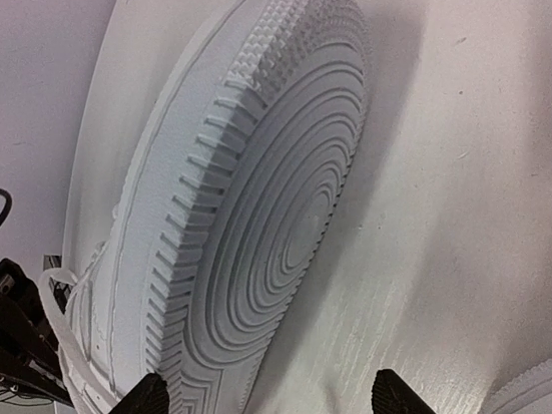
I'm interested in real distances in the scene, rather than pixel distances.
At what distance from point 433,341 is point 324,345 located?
5.6 centimetres

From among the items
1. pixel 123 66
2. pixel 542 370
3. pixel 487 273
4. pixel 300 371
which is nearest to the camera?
pixel 542 370

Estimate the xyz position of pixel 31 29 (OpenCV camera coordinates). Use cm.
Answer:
(-43.7, -32.2, 45.7)

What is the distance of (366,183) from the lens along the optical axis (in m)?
0.150

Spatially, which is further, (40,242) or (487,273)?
(40,242)

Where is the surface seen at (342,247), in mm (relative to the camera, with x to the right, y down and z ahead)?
(30, 18, 157)

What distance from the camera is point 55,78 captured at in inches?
20.38

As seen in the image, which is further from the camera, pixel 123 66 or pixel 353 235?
pixel 123 66

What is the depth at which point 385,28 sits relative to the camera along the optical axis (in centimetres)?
14.6

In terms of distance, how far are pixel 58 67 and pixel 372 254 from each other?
0.640m

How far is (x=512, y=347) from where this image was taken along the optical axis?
98 millimetres

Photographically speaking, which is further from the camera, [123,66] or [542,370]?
[123,66]

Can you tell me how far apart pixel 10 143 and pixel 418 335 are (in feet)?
2.216

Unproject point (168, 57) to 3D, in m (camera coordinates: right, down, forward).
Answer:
(-0.104, -0.147, 0.306)

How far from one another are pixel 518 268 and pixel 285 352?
12.4 centimetres

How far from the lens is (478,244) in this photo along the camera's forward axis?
11.3cm

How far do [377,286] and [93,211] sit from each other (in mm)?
416

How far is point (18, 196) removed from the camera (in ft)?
1.739

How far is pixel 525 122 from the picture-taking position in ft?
0.335

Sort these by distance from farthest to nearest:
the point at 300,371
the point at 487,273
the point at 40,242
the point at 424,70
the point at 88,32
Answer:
the point at 40,242
the point at 88,32
the point at 300,371
the point at 424,70
the point at 487,273

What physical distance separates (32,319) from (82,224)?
0.298m

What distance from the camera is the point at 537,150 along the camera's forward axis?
0.099m

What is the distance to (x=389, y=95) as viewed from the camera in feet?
0.473
